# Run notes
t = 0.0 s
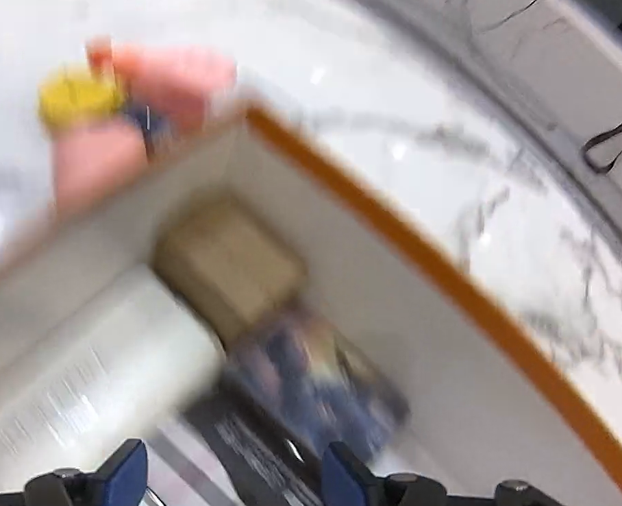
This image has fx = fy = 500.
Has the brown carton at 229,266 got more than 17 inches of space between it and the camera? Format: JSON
{"estimate": false}
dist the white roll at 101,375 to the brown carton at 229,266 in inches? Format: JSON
{"estimate_in": 2.9}
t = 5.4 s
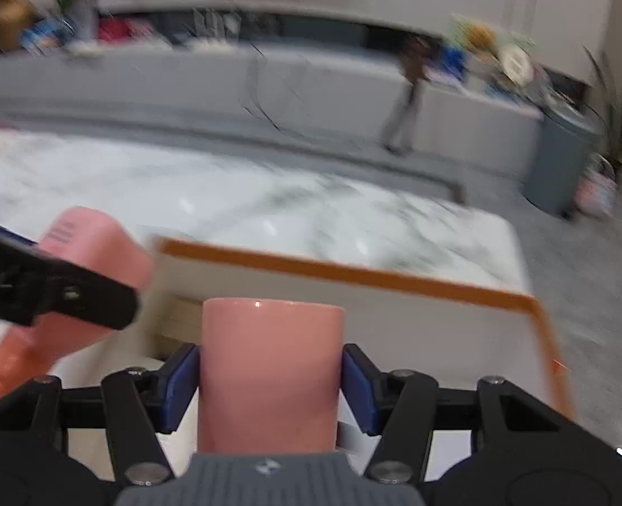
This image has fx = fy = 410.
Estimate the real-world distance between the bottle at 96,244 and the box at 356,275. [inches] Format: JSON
{"estimate_in": 7.5}
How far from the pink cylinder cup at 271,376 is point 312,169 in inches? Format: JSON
{"estimate_in": 57.4}
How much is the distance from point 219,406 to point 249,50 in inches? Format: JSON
{"estimate_in": 72.7}
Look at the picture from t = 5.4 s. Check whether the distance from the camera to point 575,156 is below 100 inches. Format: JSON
{"estimate": true}
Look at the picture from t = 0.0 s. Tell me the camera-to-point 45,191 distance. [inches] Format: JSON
{"estimate_in": 10.8}
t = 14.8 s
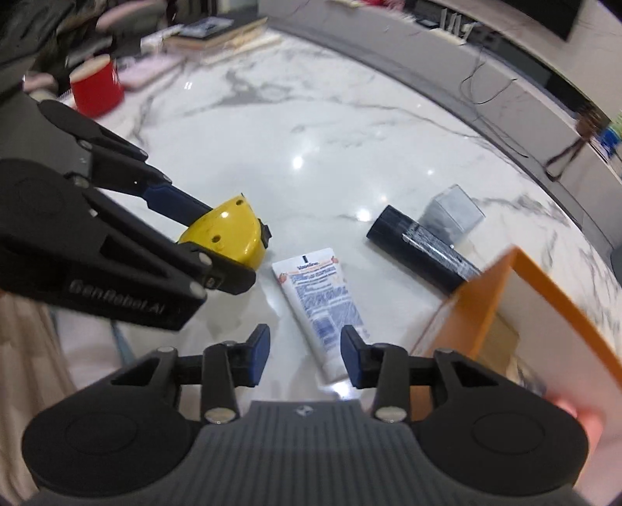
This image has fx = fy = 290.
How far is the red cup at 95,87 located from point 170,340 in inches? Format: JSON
{"estimate_in": 17.0}
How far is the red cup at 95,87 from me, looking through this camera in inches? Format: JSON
{"estimate_in": 12.6}
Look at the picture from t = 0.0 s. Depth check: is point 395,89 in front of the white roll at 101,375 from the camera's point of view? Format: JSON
{"estimate": false}
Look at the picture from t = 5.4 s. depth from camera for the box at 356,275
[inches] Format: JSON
{"estimate_in": 11.7}
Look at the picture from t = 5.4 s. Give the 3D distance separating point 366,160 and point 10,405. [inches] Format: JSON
{"estimate_in": 64.5}
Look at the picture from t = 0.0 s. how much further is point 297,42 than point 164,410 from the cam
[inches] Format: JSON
{"estimate_in": 9.3}
